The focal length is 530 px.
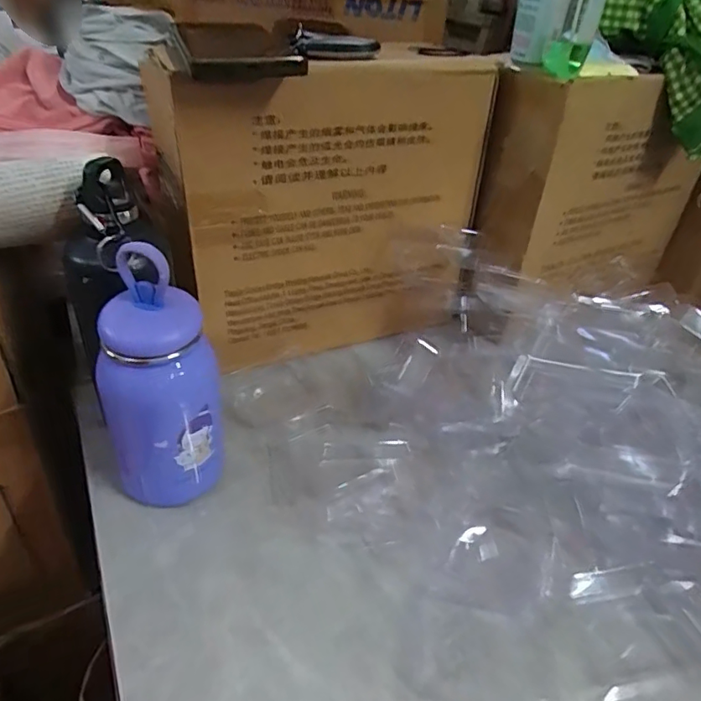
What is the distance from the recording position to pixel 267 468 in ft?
1.415

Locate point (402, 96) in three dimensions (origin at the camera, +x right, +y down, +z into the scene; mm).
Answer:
(44, -211, 426)

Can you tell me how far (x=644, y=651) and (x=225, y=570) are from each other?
0.267 m

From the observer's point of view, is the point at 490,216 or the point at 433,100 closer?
the point at 433,100

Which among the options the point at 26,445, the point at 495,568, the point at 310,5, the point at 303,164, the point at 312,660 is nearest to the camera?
the point at 312,660

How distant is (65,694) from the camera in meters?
0.645

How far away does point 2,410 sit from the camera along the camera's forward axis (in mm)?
482

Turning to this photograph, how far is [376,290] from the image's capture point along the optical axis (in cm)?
54.3

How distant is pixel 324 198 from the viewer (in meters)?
0.455

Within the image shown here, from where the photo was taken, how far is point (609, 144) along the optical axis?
475mm

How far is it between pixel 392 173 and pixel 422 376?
0.607ft

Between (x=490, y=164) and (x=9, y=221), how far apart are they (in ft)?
1.314

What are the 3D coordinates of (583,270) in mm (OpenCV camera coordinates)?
(262, -90, 587)

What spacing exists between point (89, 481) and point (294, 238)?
0.251 m

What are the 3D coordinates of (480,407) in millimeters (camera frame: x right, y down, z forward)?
(113, 48, 462)

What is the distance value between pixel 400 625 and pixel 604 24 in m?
0.550

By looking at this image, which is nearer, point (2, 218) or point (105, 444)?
point (2, 218)

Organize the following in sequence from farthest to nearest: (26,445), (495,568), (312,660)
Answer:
(26,445) > (495,568) > (312,660)

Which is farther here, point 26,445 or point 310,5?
point 310,5

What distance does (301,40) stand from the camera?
43.2 centimetres

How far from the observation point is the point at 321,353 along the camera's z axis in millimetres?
551

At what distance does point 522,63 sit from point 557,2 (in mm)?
59

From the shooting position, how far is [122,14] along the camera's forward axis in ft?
1.705
